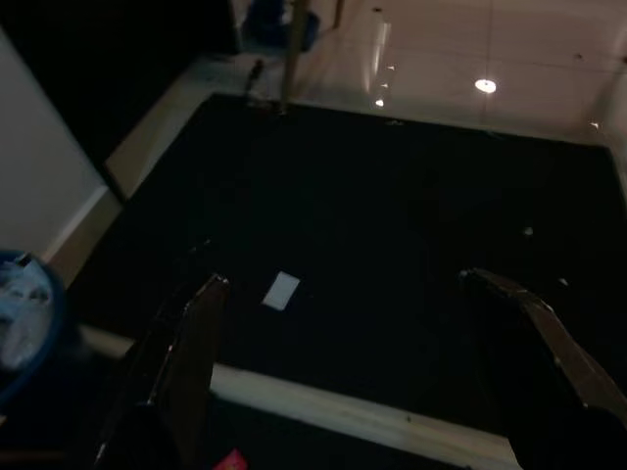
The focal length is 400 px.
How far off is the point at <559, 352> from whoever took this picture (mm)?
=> 73 mm
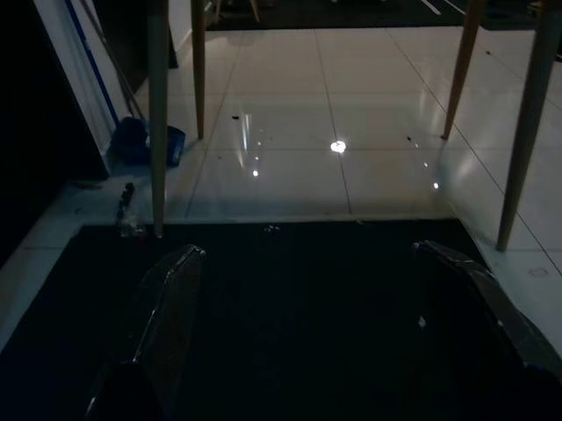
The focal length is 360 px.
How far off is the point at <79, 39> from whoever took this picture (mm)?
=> 1190 mm
